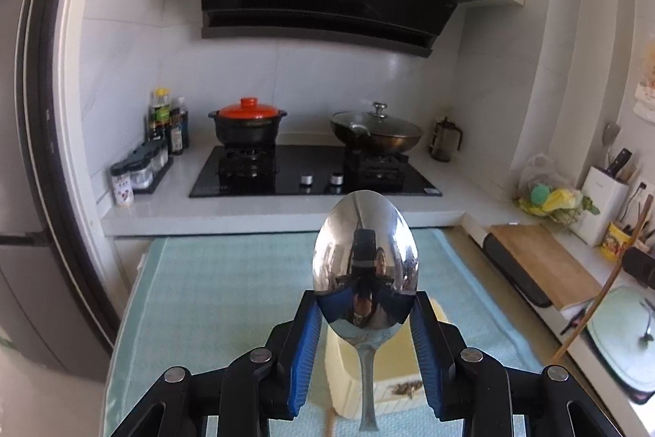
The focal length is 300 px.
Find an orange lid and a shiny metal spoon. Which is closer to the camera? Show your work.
Orange lid: at (248, 110), depth ≈ 78.3 cm
Shiny metal spoon: at (364, 254), depth ≈ 11.8 cm
Comparison: 11.8 < 78.3
Closer: shiny metal spoon
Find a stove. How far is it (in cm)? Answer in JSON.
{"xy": [277, 170], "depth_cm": 88.8}
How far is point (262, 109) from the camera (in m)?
0.808
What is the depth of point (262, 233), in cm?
69.6
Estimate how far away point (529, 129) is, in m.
0.866
